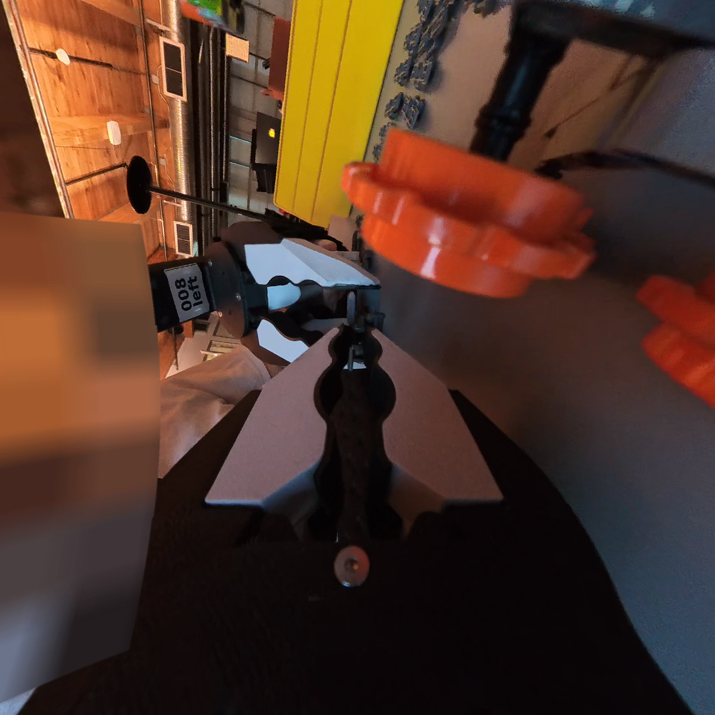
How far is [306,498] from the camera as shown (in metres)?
0.070

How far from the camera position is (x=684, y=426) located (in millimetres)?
62

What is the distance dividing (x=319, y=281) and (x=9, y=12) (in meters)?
3.594

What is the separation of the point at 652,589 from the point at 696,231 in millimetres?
77

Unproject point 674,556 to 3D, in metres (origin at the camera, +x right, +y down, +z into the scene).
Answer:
(0.064, 0.040, 0.061)

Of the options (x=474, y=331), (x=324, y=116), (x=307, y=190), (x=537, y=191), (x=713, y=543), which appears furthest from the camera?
(x=307, y=190)

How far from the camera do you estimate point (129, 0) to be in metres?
4.112

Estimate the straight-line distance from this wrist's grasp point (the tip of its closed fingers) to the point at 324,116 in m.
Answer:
0.318

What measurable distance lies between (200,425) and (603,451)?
1.211ft

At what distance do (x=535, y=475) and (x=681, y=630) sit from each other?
0.036 metres

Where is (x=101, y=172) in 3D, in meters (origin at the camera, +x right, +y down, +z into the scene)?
(-3.662, -2.646, 4.284)

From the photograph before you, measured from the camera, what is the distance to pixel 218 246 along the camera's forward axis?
212mm

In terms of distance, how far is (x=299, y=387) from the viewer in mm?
96

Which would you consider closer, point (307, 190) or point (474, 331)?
point (474, 331)

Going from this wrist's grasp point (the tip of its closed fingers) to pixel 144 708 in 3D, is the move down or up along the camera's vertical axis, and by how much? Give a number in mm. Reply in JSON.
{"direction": "down", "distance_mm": 57}

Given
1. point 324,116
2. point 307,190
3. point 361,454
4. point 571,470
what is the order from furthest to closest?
point 307,190 > point 324,116 > point 361,454 > point 571,470

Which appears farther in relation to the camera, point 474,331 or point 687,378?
point 474,331

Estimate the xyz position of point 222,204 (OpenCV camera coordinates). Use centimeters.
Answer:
(-110.2, -124.5, 244.2)

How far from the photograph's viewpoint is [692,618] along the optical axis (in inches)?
2.25

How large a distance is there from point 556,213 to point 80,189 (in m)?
5.768

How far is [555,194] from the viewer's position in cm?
3.5

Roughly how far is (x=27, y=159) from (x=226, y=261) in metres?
3.632

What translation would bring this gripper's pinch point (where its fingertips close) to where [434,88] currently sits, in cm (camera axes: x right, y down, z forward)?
(5.3, -16.9, 5.0)

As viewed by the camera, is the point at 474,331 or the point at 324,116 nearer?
the point at 474,331

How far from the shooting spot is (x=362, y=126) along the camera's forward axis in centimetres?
35.2

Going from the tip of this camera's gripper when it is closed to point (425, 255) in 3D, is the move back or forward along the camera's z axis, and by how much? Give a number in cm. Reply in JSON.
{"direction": "back", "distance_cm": 11.3}

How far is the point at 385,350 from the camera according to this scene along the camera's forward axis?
114 mm
